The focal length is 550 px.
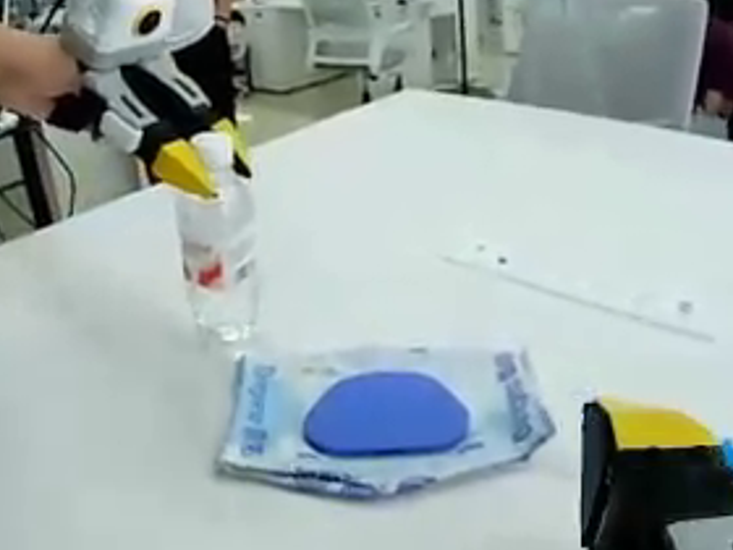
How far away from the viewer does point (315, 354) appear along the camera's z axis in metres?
0.448

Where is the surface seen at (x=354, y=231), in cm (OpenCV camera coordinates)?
(-1.4, -5.0, 65.0)

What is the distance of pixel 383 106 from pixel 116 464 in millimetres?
938

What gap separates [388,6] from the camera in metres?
3.171

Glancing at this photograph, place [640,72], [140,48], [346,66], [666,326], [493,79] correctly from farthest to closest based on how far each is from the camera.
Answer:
[493,79], [346,66], [640,72], [666,326], [140,48]

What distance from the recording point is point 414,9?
3269 millimetres

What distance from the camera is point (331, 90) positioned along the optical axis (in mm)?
3834

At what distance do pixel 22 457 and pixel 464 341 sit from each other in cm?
36.3

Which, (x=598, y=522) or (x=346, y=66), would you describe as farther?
(x=346, y=66)

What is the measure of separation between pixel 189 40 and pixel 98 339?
1533 millimetres

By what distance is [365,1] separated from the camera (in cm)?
288.5

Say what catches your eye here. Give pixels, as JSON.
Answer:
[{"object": "crinkly clear pouch", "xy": [383, 420]}]

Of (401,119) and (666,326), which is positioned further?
(401,119)

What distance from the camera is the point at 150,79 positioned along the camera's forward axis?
37.8 centimetres

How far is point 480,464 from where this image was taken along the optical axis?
0.352m

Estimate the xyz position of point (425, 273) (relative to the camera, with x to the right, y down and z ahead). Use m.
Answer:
(0.060, 0.000, 0.566)

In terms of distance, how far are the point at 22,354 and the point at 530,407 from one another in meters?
0.432

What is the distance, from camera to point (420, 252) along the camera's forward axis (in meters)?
0.604
